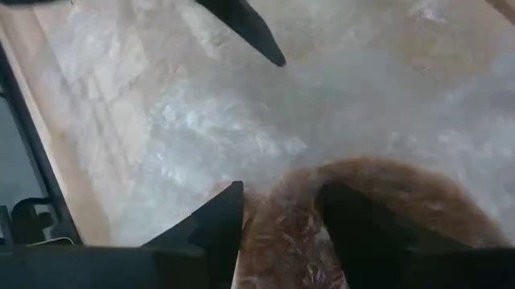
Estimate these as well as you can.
does the gripper need to shift right to line up with the covered mug seen at (386, 193)
Return a boolean. -> true
Report the distance the covered mug seen at (386, 193) lies ahead of the fingertips along the gripper's heading. In centimeters, please. A rough figure will do. -> 5
